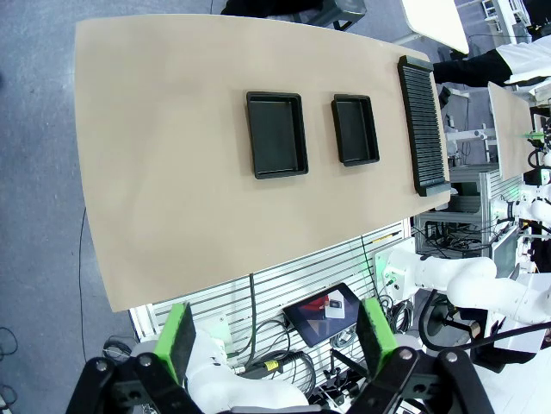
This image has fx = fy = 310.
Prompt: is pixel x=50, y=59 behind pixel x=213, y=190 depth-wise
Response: yes

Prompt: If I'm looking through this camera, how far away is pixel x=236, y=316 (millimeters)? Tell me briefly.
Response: The camera's distance to pixel x=236, y=316 comes out to 804 mm.

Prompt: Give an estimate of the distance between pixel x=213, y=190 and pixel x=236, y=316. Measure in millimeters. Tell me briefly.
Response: Going straight from pixel x=213, y=190 to pixel x=236, y=316 covers 366 mm.

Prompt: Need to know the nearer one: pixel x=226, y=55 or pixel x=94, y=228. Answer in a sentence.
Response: Pixel x=226, y=55 and pixel x=94, y=228 differ in depth, and the closer of them is pixel x=94, y=228.

